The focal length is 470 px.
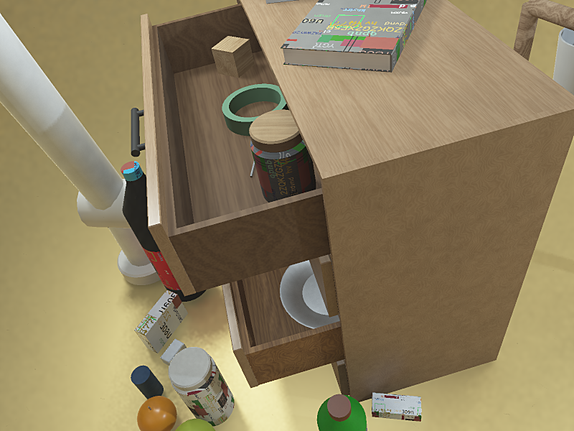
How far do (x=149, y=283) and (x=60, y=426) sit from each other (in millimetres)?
295

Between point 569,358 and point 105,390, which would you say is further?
point 105,390

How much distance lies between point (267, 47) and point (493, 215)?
333mm

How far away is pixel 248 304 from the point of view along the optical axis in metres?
0.751

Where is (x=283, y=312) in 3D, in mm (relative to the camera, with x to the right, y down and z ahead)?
(-5, 149, 731)

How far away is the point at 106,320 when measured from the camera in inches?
36.61

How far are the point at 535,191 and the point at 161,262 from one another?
608 mm

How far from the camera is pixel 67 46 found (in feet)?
6.242

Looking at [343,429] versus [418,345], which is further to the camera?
[418,345]

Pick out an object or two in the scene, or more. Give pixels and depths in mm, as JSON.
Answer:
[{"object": "jar", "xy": [201, 385], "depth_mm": 661}, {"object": "cube", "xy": [233, 56], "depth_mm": 753}]

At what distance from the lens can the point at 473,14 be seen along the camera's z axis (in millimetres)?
1569

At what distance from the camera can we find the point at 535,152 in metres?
0.446

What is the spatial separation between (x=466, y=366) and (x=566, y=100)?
47.0cm

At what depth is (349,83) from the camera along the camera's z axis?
1.655ft

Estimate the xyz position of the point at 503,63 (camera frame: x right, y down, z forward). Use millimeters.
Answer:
(223, -156, 487)

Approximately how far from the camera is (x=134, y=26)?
1936 mm

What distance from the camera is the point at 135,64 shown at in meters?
1.697

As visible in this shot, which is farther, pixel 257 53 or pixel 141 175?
pixel 257 53
